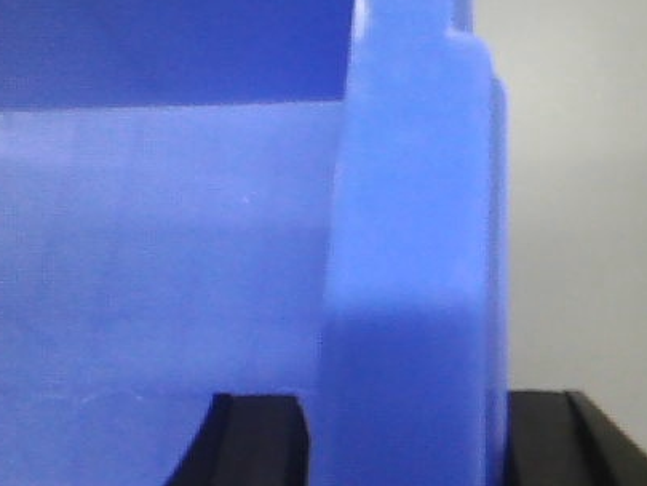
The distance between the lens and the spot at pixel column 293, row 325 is 28.3cm.
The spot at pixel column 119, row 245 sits 31.0cm from the camera.
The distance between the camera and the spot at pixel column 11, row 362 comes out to 30.3cm.
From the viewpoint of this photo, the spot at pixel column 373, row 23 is 9.9cm away.
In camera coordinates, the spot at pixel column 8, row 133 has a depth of 33.9cm.
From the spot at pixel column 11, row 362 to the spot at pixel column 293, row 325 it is 10.7cm.
